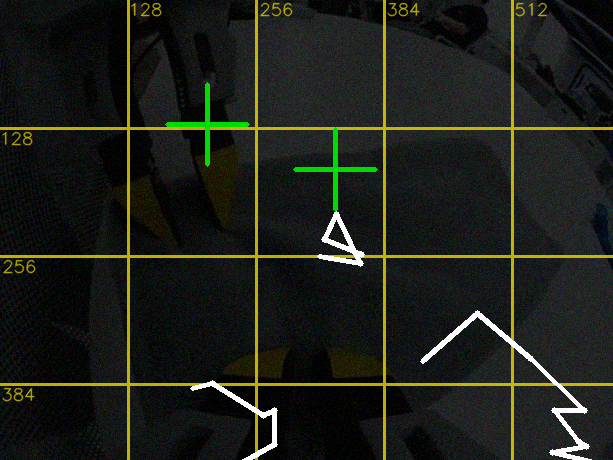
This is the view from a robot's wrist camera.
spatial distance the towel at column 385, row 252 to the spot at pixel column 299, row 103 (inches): 6.8
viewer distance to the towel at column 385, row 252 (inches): 6.4
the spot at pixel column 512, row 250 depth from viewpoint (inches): 7.5
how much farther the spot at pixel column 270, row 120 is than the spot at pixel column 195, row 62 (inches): 5.2
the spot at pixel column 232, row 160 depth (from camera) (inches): 4.9
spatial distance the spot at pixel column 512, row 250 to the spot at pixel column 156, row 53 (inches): 40.5
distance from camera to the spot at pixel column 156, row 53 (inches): 25.4
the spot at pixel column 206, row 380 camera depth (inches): 4.1
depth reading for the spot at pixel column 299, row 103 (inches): 9.7
